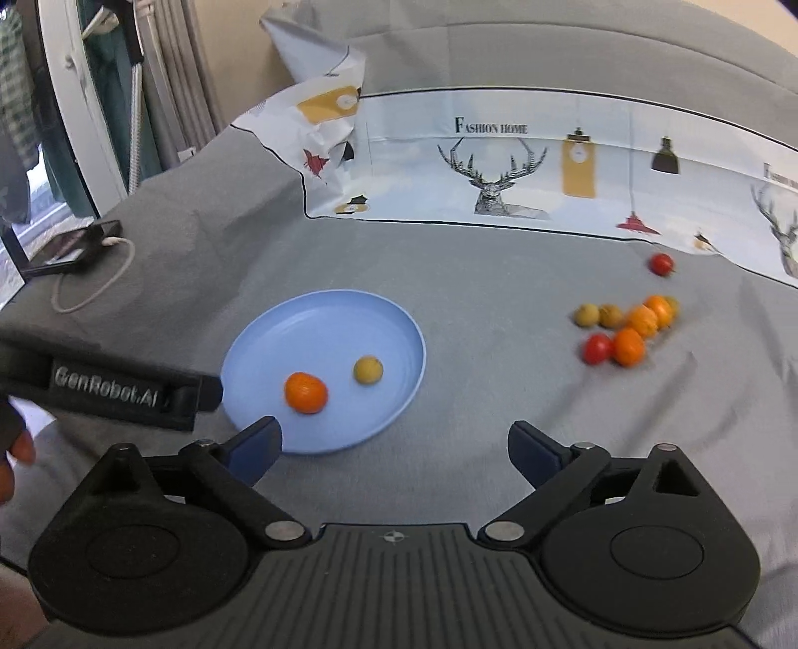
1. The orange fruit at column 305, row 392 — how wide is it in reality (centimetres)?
3.9 cm
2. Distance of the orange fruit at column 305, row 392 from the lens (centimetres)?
30.3 cm
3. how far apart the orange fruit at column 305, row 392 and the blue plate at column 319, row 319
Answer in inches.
4.5 in
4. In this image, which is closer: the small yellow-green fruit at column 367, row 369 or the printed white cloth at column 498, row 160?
The small yellow-green fruit
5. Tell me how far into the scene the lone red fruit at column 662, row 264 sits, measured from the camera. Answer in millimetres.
400 mm
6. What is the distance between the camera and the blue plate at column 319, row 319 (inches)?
15.7 in
